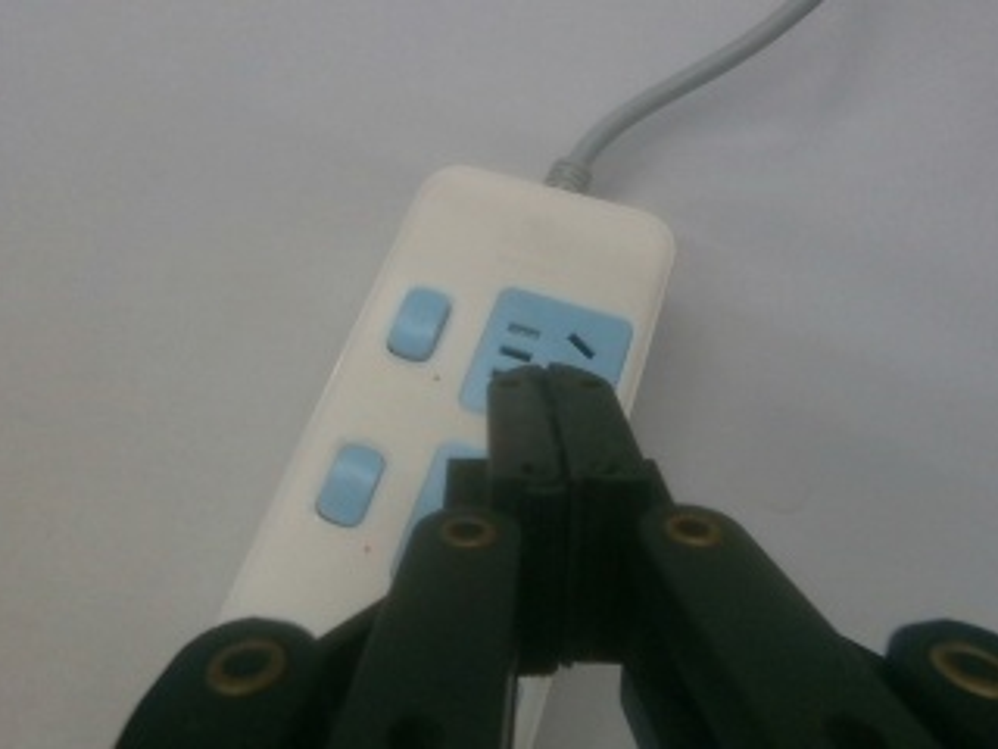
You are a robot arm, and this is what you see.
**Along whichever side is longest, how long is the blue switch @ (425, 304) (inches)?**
I'd say 0.7 inches.

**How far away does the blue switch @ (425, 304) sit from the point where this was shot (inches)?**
Roughly 6.6 inches from the viewpoint.

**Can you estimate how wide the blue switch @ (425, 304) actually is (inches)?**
About 0.5 inches.

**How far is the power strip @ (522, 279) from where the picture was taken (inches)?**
The depth is 6.7 inches.

